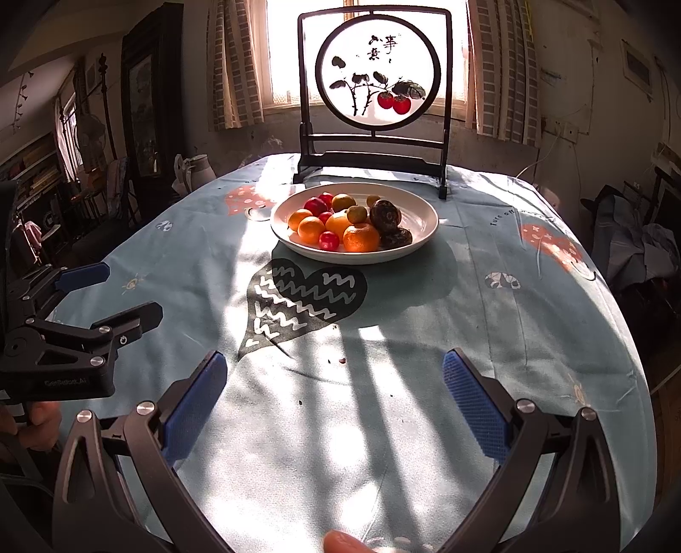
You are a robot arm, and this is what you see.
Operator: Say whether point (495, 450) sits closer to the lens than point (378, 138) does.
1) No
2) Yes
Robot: 2
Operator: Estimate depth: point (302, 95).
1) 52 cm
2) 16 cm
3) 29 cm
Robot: 1
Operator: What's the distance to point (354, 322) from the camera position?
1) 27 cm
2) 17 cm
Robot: 1
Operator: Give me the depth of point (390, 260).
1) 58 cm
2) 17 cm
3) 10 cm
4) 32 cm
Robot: 4
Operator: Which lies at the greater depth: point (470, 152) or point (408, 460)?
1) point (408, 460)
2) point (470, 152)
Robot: 2
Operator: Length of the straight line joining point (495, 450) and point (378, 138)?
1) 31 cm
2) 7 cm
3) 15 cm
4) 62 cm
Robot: 4
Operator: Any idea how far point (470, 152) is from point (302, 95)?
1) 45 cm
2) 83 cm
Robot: 2
